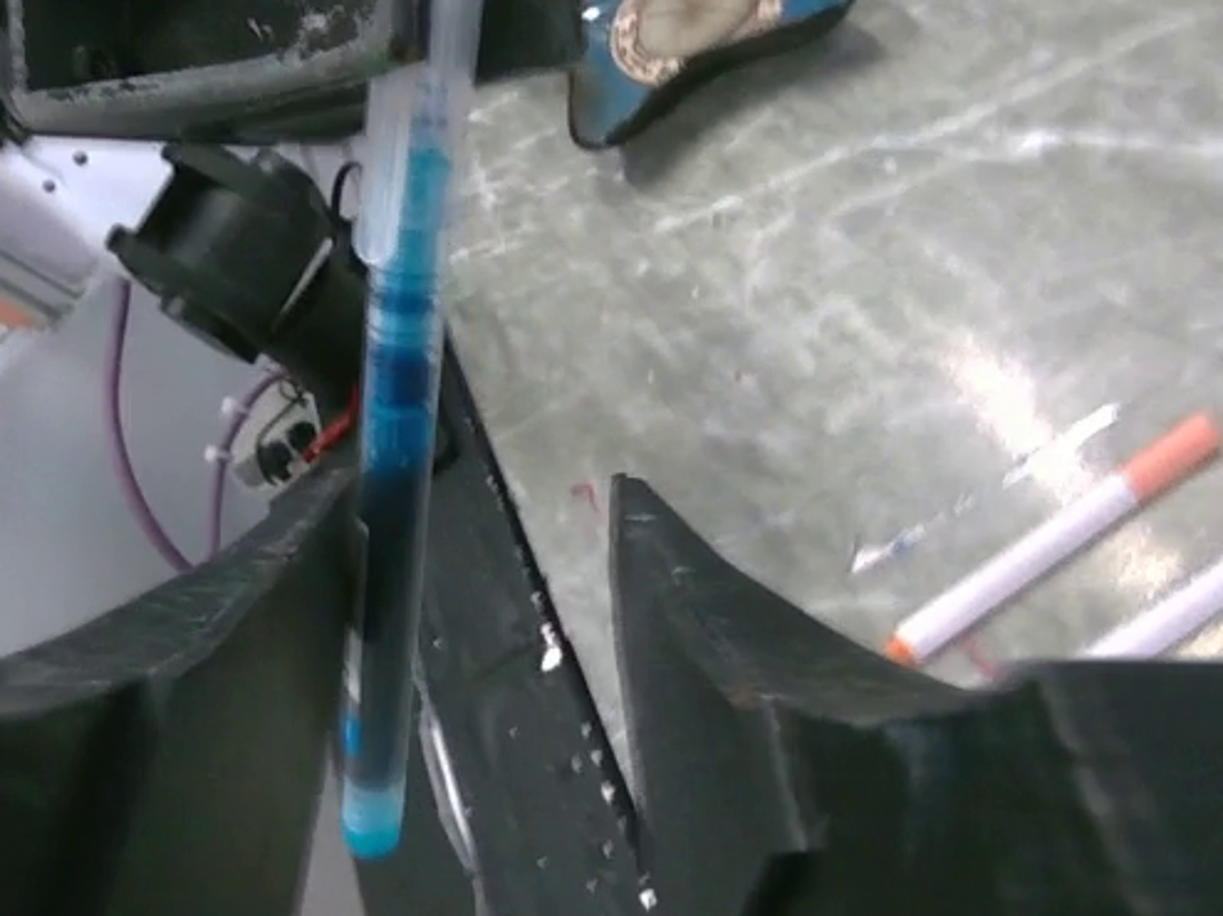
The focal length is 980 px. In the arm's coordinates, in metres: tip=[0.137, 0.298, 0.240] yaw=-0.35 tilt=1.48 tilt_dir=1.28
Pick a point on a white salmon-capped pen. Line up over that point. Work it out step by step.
White salmon-capped pen: pixel (1194, 617)
Where the gripper would land: (481, 500)
Offset right in the picture: about 0.094 m
Offset up in the picture: about 0.032 m (as if seen from straight overhead; perspective puts the point's pixel below the landing spot)
Picture right, in the arm's axes = (cos(yaw), sin(yaw)) = (cos(-0.35), sin(-0.35)) = (0.939, -0.343)
Picture up, in the arm's axes = (-sin(yaw), cos(yaw)) = (0.343, 0.939)
Move = offset right * picture right + offset up * picture up = 0.094 * (0.939, -0.343) + 0.032 * (0.343, 0.939) = (0.099, -0.002) m
Goal = tip + move = (0.137, 0.298) + (0.099, -0.002) = (0.236, 0.296) m
Distance to move = sqrt(0.099^2 + (-0.002)^2) = 0.099 m
Lined up to begin with (within 0.02 m)? 0.099 >= 0.02, so no
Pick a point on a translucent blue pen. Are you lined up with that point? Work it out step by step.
Translucent blue pen: pixel (417, 110)
Where the gripper would land: (481, 500)
Offset right in the picture: about 0.027 m (as if seen from straight overhead; perspective puts the point's pixel left of the landing spot)
Offset up in the picture: about 0.019 m
Picture right, in the arm's axes = (cos(yaw), sin(yaw)) = (cos(-0.35), sin(-0.35)) = (0.939, -0.343)
Picture up, in the arm's axes = (-sin(yaw), cos(yaw)) = (0.343, 0.939)
Move = offset right * picture right + offset up * picture up = 0.027 * (0.939, -0.343) + 0.019 * (0.343, 0.939) = (0.032, 0.009) m
Goal = tip + move = (0.137, 0.298) + (0.032, 0.009) = (0.169, 0.307) m
Distance to move = sqrt(0.032^2 + 0.009^2) = 0.033 m
Lined up (within 0.02 m)? 0.033 >= 0.02, so no
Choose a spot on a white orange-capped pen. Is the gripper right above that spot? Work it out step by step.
White orange-capped pen: pixel (1194, 439)
Where the gripper would land: (481, 500)
Offset right in the picture: about 0.111 m
Offset up in the picture: about 0.085 m
Picture right, in the arm's axes = (cos(yaw), sin(yaw)) = (cos(-0.35), sin(-0.35)) = (0.939, -0.343)
Picture up, in the arm's axes = (-sin(yaw), cos(yaw)) = (0.343, 0.939)
Move = offset right * picture right + offset up * picture up = 0.111 * (0.939, -0.343) + 0.085 * (0.343, 0.939) = (0.133, 0.042) m
Goal = tip + move = (0.137, 0.298) + (0.133, 0.042) = (0.270, 0.340) m
Distance to move = sqrt(0.133^2 + 0.042^2) = 0.139 m
Lined up (within 0.02 m)? 0.139 >= 0.02, so no
